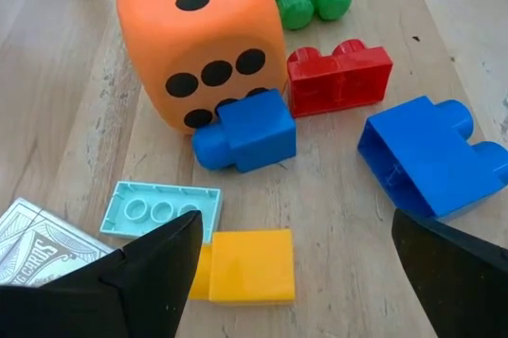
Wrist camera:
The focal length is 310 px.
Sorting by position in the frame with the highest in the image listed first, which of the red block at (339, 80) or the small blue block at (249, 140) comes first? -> the red block
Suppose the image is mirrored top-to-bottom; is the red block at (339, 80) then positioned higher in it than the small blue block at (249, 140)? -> no
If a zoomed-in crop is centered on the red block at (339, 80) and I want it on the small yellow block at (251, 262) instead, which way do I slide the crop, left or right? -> left
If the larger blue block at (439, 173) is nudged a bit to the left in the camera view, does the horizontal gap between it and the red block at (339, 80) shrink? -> yes
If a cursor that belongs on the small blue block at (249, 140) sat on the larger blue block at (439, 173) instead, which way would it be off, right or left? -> right
